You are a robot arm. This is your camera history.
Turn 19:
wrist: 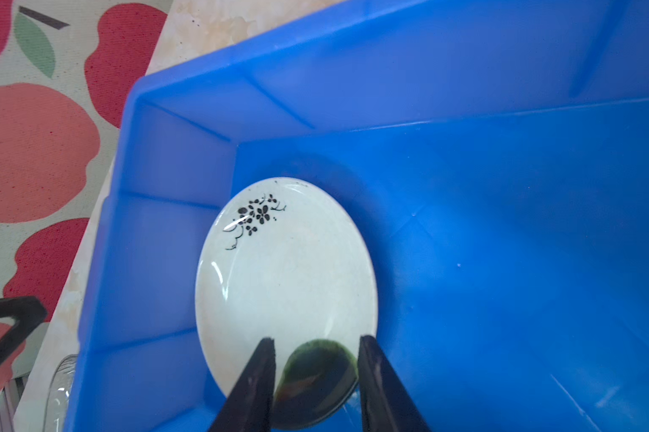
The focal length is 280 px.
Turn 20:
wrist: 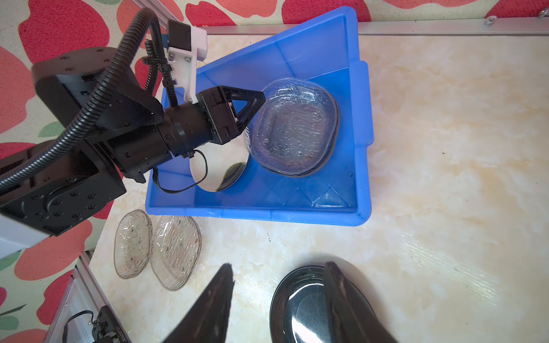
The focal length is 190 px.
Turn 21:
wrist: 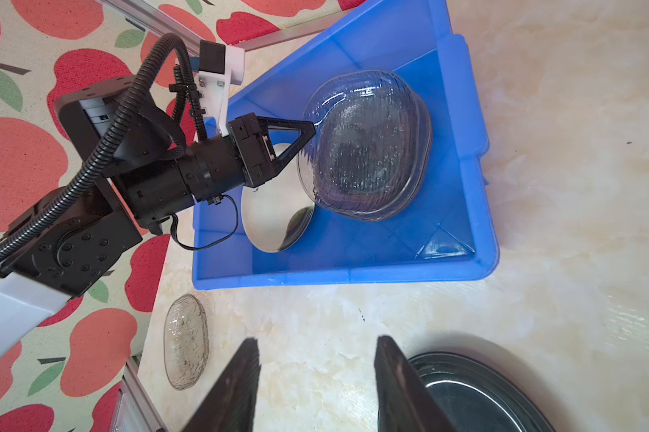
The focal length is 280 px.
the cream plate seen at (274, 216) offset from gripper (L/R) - 0.06 m left
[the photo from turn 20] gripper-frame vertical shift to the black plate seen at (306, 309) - 0.21 m down
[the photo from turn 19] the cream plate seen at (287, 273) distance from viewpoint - 0.21 m
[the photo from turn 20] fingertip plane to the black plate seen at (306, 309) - 0.10 m
